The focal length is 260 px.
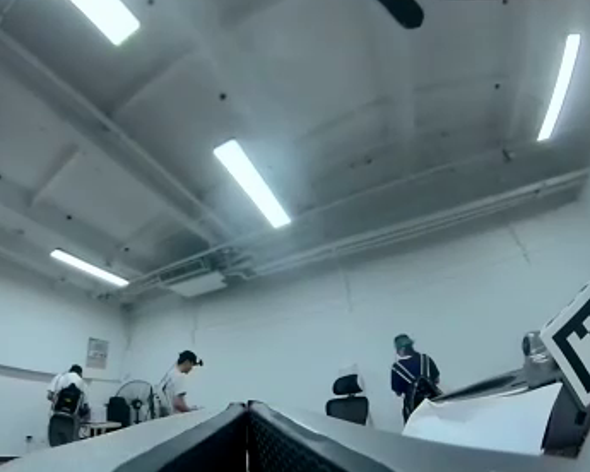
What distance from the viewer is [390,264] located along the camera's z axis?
3566 mm

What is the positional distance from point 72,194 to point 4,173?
920 millimetres

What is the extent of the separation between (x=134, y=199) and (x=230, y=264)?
1623 mm

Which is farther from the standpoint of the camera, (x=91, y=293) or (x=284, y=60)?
(x=91, y=293)

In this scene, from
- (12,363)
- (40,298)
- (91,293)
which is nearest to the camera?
(12,363)

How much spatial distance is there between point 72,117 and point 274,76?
1.96 m

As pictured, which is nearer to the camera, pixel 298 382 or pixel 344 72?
pixel 344 72

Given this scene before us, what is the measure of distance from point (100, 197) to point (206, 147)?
5.036ft

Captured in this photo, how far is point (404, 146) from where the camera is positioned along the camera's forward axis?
3.45 m

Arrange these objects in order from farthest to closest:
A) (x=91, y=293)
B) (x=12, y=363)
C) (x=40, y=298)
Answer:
(x=91, y=293)
(x=40, y=298)
(x=12, y=363)

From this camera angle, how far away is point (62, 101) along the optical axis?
5.547 feet

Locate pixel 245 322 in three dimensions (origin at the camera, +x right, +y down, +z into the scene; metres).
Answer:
(-0.728, 1.315, 3.728)

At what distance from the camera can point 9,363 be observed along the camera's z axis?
198.2cm

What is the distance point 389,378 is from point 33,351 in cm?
515.4

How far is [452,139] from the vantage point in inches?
135.97

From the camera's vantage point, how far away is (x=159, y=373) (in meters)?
3.63

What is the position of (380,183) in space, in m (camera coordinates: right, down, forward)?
(1.283, -0.787, 3.941)

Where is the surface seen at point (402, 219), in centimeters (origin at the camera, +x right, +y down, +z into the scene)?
(159.0, -25.9, 385.3)

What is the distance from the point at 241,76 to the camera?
7.529ft

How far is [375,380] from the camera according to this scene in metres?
2.91

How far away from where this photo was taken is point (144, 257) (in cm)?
390.1

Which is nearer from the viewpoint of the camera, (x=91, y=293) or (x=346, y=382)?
(x=346, y=382)

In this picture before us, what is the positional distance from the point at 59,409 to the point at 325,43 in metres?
4.79
